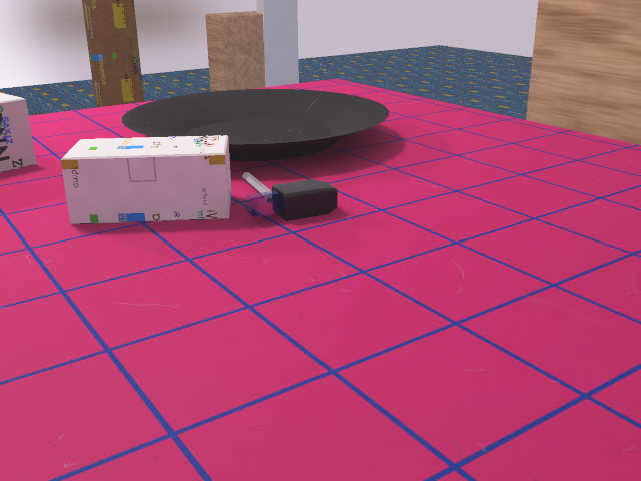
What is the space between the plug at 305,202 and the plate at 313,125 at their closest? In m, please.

0.052

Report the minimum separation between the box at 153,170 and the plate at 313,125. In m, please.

0.030

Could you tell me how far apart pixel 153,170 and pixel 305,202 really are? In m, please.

0.071

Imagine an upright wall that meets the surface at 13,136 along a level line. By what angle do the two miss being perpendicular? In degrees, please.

90

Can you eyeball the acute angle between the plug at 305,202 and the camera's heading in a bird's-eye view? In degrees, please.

66

